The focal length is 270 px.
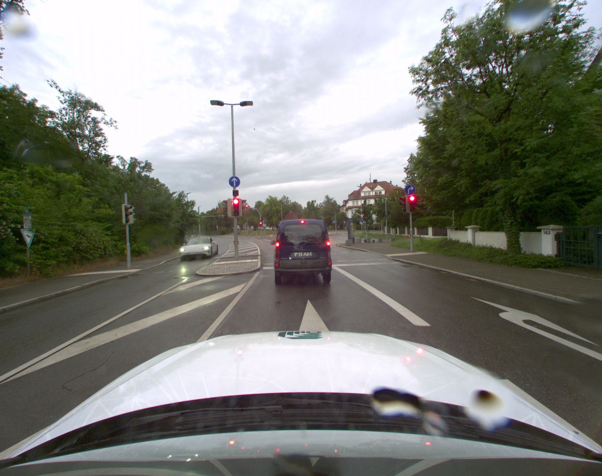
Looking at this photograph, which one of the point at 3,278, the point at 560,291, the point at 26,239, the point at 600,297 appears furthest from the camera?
the point at 26,239

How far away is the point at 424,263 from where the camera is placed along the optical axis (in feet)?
34.2

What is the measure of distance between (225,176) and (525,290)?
1250 cm

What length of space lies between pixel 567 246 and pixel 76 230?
68.0 ft

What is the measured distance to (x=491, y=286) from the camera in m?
6.83

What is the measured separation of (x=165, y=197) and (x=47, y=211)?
13.9 meters

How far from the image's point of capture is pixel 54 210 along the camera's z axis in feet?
44.2

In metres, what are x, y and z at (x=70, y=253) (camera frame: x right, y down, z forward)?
(-11.56, 0.75, 13.17)

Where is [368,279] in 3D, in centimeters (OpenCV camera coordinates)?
(197, 121, 799)

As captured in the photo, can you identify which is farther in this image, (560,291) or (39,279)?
(39,279)

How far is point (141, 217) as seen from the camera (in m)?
19.8

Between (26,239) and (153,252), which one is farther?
(153,252)

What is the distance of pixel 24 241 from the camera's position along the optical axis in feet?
36.6

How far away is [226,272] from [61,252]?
9.46 m

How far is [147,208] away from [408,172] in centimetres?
3851

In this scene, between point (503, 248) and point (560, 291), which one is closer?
point (560, 291)

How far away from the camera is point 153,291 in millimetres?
7484

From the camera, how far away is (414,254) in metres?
14.3

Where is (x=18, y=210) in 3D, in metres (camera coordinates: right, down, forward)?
(-10.12, -0.98, 9.33)

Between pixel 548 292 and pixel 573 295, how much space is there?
0.36 meters

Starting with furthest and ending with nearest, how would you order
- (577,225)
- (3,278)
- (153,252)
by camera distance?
(153,252) → (3,278) → (577,225)

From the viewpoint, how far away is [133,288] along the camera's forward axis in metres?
8.12

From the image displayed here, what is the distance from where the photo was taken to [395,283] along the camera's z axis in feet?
24.6
